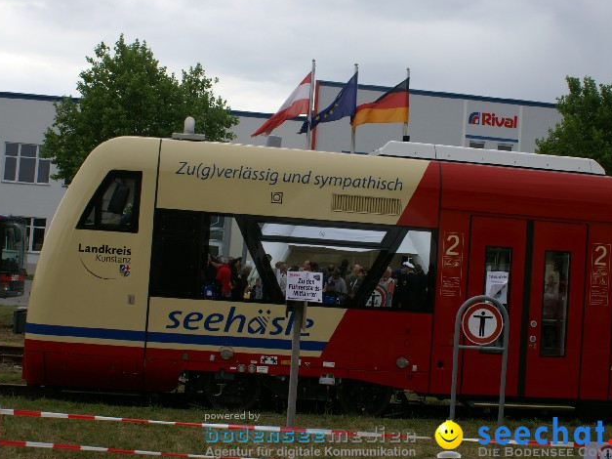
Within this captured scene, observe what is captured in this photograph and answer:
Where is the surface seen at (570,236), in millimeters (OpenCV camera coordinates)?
(3744, 104, 10744)

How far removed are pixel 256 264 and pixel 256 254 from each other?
13 centimetres

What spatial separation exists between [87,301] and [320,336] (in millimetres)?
3077

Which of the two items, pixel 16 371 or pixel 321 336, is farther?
pixel 16 371

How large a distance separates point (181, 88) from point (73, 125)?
4.47 metres

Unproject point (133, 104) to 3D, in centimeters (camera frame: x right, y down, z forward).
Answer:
(-656, -476, 2892)

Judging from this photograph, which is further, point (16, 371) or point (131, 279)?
point (16, 371)

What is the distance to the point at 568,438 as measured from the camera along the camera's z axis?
9510 millimetres

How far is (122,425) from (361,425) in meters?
2.87

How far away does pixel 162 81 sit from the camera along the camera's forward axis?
1155 inches

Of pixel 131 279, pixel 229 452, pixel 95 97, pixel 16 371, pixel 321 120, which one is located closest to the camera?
pixel 229 452

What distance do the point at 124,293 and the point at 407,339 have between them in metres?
3.81

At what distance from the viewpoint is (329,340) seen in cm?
1014

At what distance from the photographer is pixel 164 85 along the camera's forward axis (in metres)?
29.2

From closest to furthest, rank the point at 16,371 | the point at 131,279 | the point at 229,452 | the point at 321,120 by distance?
the point at 229,452
the point at 131,279
the point at 16,371
the point at 321,120

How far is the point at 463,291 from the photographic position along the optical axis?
10466 millimetres

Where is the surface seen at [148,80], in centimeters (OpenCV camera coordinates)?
(-605, -573, 2929)

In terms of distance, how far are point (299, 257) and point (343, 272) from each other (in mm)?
639

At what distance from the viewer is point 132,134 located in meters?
28.6

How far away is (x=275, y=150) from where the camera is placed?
1055 centimetres

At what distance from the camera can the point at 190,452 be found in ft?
24.6

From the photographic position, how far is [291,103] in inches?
681

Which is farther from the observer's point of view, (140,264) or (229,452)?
(140,264)
